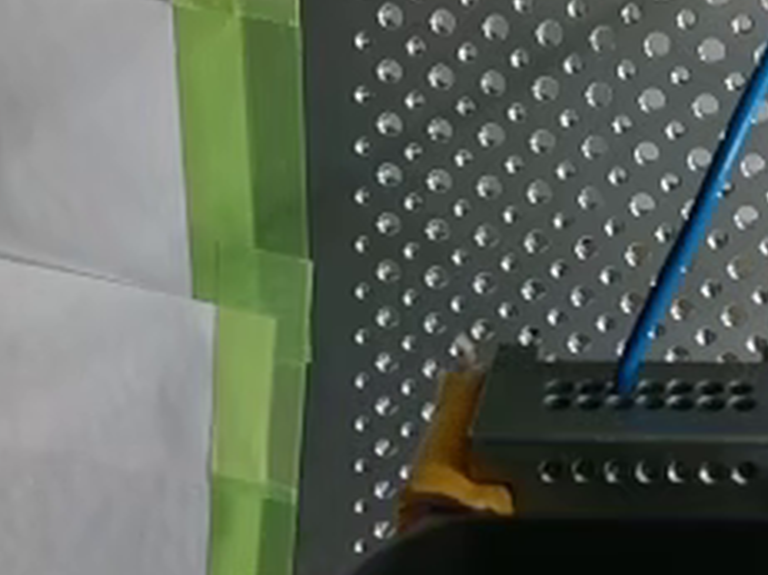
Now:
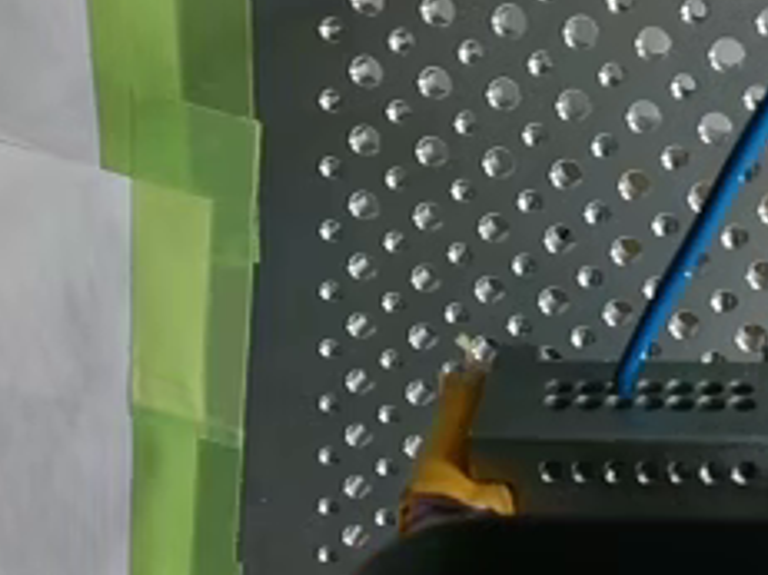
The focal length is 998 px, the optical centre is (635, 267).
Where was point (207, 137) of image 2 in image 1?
[272, 273]
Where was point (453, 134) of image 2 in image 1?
[452, 264]
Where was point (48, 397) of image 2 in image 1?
[143, 470]
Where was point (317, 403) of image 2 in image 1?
[353, 466]
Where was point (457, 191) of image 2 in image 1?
[455, 304]
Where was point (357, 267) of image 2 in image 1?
[383, 362]
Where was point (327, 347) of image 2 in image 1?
[361, 422]
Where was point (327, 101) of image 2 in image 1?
[361, 245]
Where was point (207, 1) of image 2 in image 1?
[273, 179]
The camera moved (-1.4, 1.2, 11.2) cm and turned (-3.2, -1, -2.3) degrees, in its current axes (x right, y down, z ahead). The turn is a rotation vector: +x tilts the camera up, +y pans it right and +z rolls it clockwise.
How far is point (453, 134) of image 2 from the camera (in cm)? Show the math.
Match in image 1: (452, 264)
Lens distortion: small
Without the rotation = (452, 264) rotated by (3.2, 1, 2.3) degrees = (471, 201)
Shift in y = 201 - 134 = 67 px
Pixels from centre = 201 - 267 = -66 px
Depth = (focal length * move down - pixels from centre * move ahead) / shift = (998 * 1.2 - (-66) * 11.2) / 67 = (1197.6 - (-739.2)) / 67 = 1936.8 / 67 = 28.9 cm
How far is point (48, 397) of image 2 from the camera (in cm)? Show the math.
Match in image 1: (143, 470)
Lens distortion: small
Without the rotation = (143, 470) rotated by (3.2, 1, 2.3) degrees = (162, 392)
Shift in x = 162 - 48 = 114 px
Pixels from centre = 162 - 635 = -473 px
Depth = (focal length * move right - pixels from centre * move ahead) / shift = (998 * (-1.4) - (-473) * 11.2) / 114 = (-1397.2 - (-5297.6)) / 114 = 3900.4 / 114 = 34.2 cm
